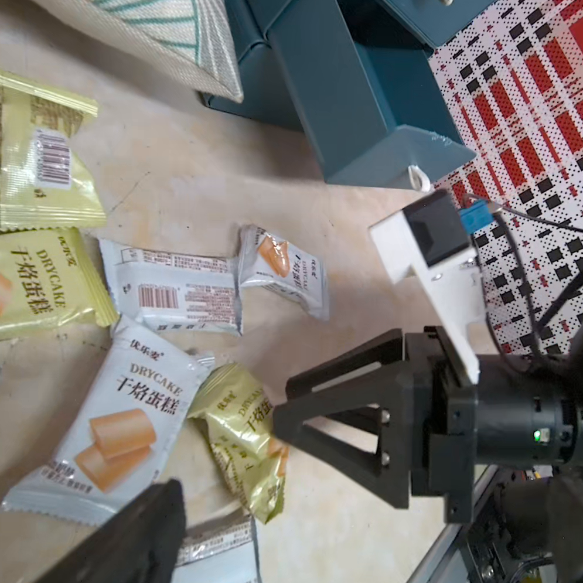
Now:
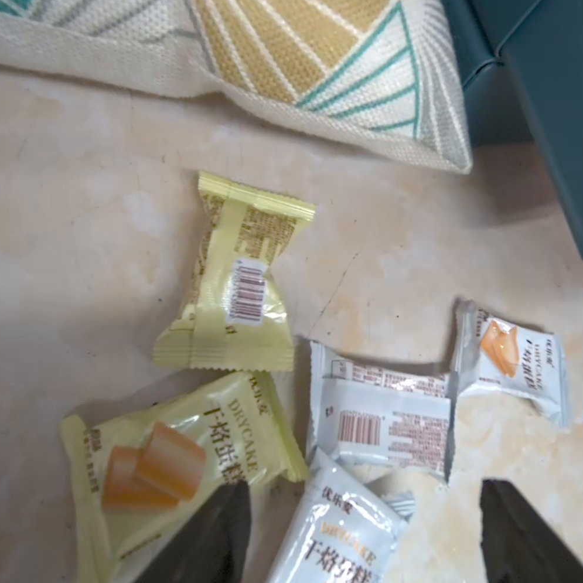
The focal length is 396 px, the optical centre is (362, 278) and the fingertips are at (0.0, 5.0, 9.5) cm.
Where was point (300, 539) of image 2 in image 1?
[112, 377]
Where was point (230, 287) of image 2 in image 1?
[33, 153]
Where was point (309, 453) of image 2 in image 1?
[115, 311]
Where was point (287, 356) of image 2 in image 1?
[88, 221]
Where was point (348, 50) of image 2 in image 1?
out of view
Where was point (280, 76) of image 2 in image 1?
out of view
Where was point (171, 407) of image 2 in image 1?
out of view
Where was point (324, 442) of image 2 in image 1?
[126, 310]
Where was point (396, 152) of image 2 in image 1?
[182, 75]
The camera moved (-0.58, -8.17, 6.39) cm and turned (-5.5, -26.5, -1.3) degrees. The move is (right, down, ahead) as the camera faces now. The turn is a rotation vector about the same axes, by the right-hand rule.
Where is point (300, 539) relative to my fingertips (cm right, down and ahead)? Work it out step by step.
In image 1: (112, 377)
Lens distortion: small
Corrected for the turn = (112, 377) rotated by (5.5, 26.5, 1.3) degrees = (323, 322)
Shift in y = 322 - 539 = -217 px
Pixels from centre = 322 - 278 = 44 px
Depth = (focal length * move down - pixels from centre * move ahead) / shift = (396 * (-8.17) - 44 * 6.39) / (-217) = (-3235.32 - 281.16) / (-217) = -3516.48 / (-217) = 16.2 cm
Right of the camera ~ -2.6 cm
Down from the camera ~ 10.0 cm
From the fingertips = (right, down, depth) - fingertips = (-2.6, 10.0, 16.2) - (0.0, 5.0, 9.5) = (-2.6, 5.0, 6.7) cm
Would the fingertips close on that exact spot? no
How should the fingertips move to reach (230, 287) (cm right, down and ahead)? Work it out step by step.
In image 1: (33, 153)
Lens distortion: small
Corrected for the turn = (33, 153) rotated by (5.5, 26.5, 1.3) degrees = (266, 137)
Shift in y = 137 - 287 = -150 px
Pixels from centre = 137 - 278 = -141 px
Depth = (focal length * move down - pixels from centre * move ahead) / shift = (396 * (-8.17) - (-141) * 6.39) / (-150) = (-3235.32 - (-900.99)) / (-150) = -2334.33 / (-150) = 15.6 cm
Right of the camera = (x - centre x) * depth / focal length = (230 - 362) * 15.6 / 396 = -5.2 cm
Down from the camera = (y - centre y) * depth / focal length = (287 - 278) * 15.6 / 396 = 0.4 cm
From the fingertips = (right, down, depth) - fingertips = (-5.2, 0.4, 15.6) - (0.0, 5.0, 9.5) = (-5.2, -4.6, 6.1) cm
Would the fingertips close on that exact spot? no
